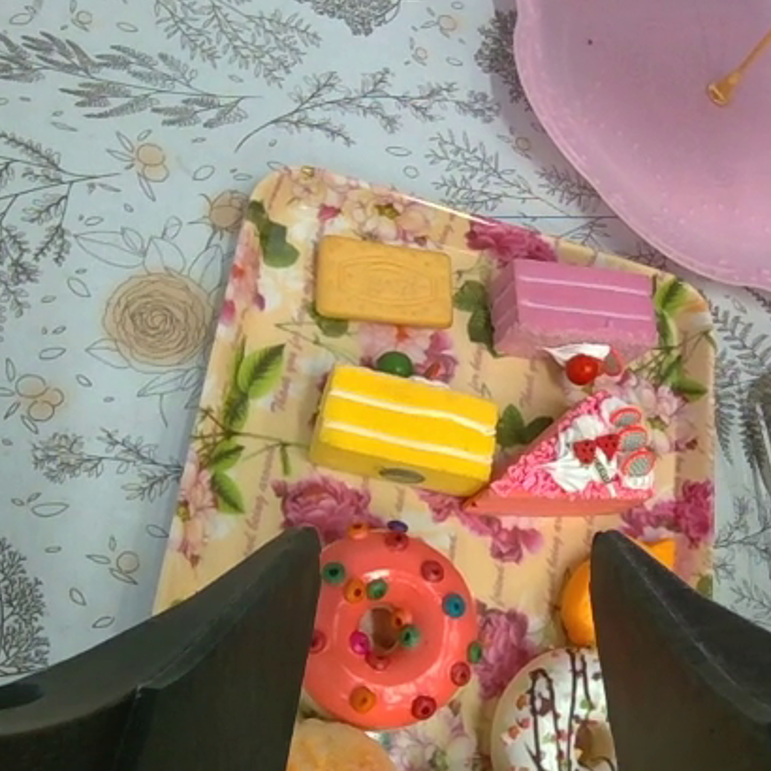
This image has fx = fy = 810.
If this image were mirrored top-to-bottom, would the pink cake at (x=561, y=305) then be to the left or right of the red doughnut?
right

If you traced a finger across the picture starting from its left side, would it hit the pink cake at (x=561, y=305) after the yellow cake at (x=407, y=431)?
yes

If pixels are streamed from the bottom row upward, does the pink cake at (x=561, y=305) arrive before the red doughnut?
no

